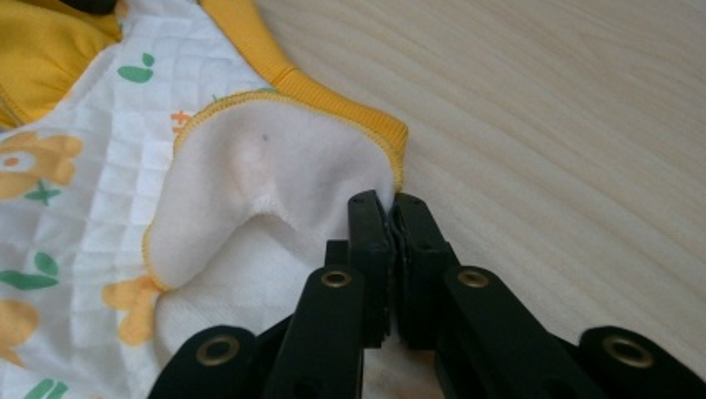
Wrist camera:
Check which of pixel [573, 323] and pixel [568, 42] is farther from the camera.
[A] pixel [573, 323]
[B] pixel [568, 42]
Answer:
B
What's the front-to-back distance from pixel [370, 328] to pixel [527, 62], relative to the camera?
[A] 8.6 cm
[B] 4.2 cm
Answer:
A
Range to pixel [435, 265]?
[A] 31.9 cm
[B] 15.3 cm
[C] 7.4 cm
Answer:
C
